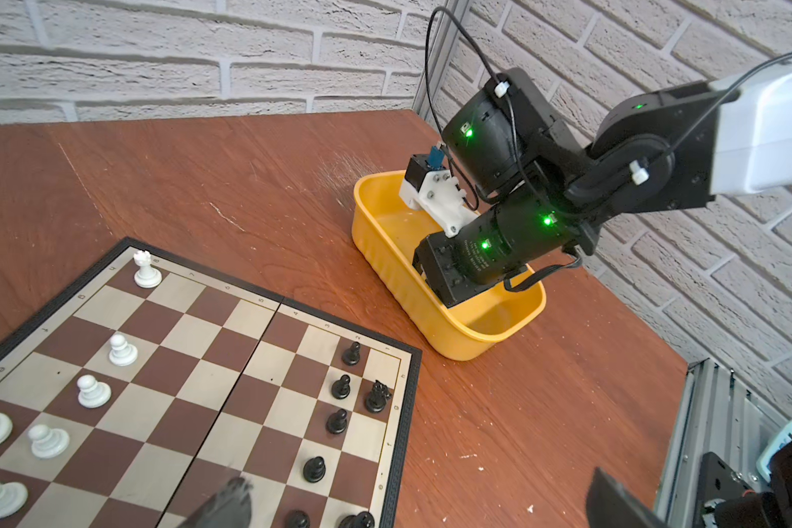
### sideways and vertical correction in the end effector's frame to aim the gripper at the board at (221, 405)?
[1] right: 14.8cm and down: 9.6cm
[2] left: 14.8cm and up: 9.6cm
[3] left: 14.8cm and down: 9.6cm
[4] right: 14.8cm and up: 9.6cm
3

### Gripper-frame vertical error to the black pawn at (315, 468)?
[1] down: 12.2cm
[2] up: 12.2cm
1

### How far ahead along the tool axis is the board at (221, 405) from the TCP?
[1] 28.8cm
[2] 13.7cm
2

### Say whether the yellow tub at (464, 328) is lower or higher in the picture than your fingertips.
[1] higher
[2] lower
1

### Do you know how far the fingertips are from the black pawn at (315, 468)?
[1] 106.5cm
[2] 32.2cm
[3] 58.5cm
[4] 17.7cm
4

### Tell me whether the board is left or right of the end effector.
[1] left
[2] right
1

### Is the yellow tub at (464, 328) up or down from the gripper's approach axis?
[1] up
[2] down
2

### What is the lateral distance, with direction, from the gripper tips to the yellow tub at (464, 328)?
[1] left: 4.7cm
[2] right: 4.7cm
2

